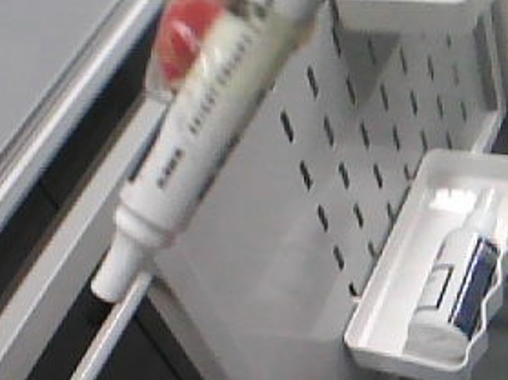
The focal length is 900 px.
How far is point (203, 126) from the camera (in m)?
0.156
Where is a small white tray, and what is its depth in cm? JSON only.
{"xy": [450, 182], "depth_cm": 70.4}
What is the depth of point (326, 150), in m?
0.578
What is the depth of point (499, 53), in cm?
81.3
